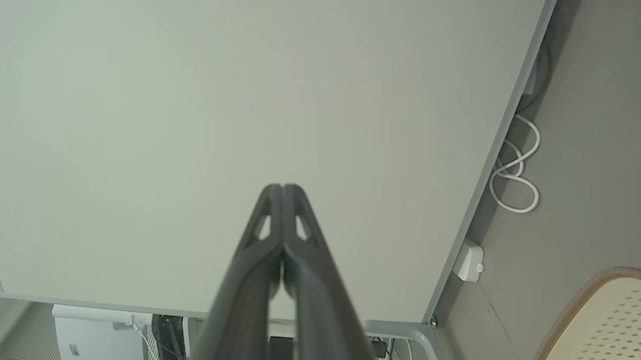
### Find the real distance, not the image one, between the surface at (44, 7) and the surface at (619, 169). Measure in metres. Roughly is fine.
0.97m

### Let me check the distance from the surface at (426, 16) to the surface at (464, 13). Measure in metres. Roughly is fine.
0.07m

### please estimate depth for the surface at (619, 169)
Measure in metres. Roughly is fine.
0.56m

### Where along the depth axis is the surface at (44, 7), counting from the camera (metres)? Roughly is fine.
0.54m

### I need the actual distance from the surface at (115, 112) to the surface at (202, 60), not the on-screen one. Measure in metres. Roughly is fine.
0.21m

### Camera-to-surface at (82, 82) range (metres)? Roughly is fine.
0.61m

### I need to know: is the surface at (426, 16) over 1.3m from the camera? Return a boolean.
false

